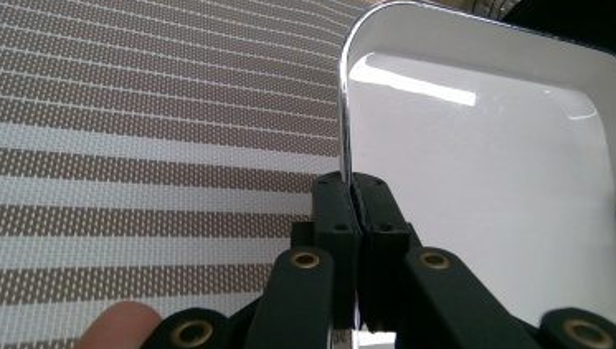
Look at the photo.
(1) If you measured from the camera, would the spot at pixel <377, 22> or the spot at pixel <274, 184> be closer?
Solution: The spot at pixel <377, 22>.
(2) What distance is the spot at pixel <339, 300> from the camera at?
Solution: 3.0 inches.
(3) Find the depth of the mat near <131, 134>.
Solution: 6.1 inches.
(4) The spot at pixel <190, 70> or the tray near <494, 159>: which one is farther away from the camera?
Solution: The spot at pixel <190, 70>.
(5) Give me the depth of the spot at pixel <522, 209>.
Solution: 5.9 inches.
